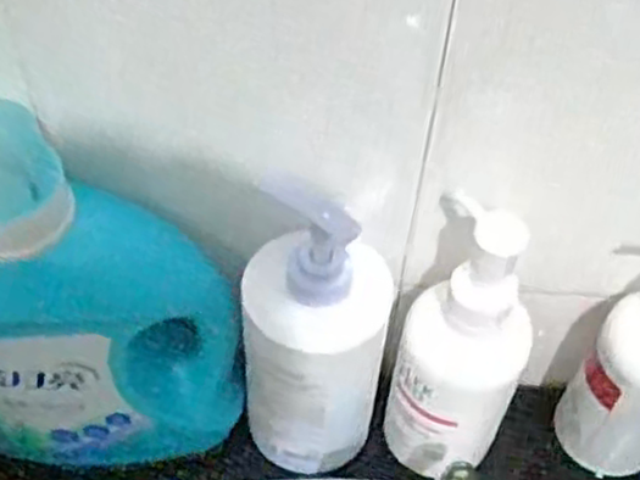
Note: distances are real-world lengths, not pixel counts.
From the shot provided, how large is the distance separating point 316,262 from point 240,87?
4.07 inches

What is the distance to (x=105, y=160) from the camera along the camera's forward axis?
45.7cm

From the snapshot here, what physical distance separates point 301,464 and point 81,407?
148 millimetres

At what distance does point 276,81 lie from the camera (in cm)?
48.8

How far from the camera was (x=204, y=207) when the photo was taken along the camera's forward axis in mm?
489

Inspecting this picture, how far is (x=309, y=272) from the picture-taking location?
46.6 centimetres

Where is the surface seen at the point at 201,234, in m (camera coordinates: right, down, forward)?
(-0.066, -0.003, 0.495)

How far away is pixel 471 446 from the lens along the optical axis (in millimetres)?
555

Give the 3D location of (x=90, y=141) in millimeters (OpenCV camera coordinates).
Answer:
(-116, -50, 448)

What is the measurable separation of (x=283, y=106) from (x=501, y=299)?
15.8cm

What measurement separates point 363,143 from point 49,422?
0.257 m

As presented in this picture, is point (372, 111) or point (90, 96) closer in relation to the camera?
point (90, 96)

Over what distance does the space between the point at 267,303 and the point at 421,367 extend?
3.77 inches

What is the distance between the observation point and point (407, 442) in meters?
0.558

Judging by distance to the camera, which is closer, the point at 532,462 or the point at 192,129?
the point at 192,129

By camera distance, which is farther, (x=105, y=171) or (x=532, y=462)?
(x=532, y=462)

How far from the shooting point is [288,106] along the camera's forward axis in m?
0.494

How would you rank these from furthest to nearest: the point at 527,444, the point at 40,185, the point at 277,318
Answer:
the point at 527,444
the point at 277,318
the point at 40,185

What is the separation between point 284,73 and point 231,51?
0.034m

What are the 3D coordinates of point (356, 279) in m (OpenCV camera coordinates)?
(0.020, 0.022, 0.483)

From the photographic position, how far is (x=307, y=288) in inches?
18.46

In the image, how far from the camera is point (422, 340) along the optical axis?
0.495 metres

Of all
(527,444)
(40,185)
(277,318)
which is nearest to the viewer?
(40,185)
